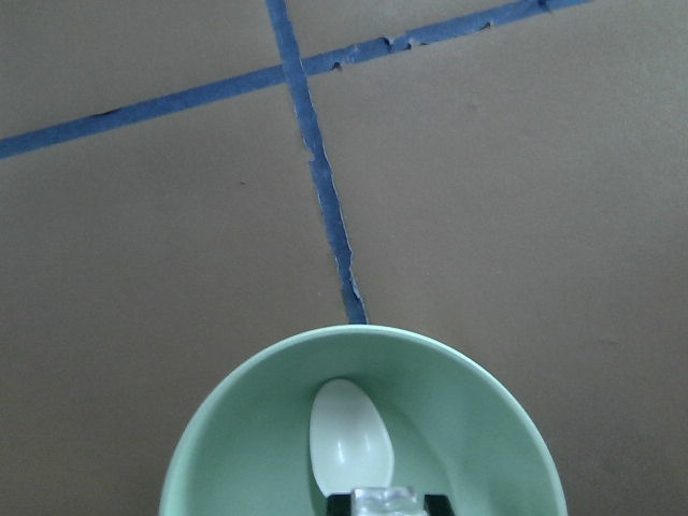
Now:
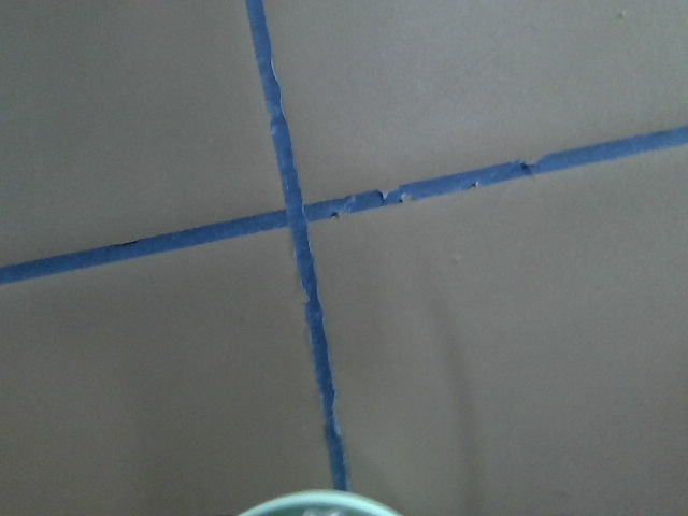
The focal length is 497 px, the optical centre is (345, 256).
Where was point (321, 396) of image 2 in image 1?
[336, 260]
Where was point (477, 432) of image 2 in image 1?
[512, 286]
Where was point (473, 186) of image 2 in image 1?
[487, 26]
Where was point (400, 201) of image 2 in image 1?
[408, 47]
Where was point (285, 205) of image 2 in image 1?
[281, 60]
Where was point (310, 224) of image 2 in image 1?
[309, 78]
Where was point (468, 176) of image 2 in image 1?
[481, 17]
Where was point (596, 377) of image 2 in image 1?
[638, 218]
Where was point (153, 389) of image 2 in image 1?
[145, 267]
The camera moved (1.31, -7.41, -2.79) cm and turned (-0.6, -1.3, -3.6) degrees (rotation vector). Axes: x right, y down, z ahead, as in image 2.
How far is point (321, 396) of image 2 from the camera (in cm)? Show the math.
In image 1: (336, 260)
Lens distortion: small
Corrected for the turn = (336, 260) rotated by (0.6, 1.3, 3.6) degrees = (347, 255)
Parallax in y = 255 - 396 = -141 px
Pixels from centre = 255 - 256 = -1 px
Depth = (focal length × move down - pixels from centre × move ahead) / parallax = (497 × (-7.41) - (-1) × (-2.79)) / (-141) = (-3682.77 - 2.79) / (-141) = -3685.56 / (-141) = 26.1 cm
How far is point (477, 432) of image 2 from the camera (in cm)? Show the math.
In image 1: (512, 286)
Lens distortion: small
Corrected for the turn = (512, 286) rotated by (0.6, 1.3, 3.6) degrees = (522, 292)
Parallax in y = 292 - 432 = -140 px
Pixels from centre = 292 - 256 = 36 px
Depth = (focal length × move down - pixels from centre × move ahead) / parallax = (497 × (-7.41) - 36 × (-2.79)) / (-140) = (-3682.77 - (-100.44)) / (-140) = -3582.33 / (-140) = 25.6 cm
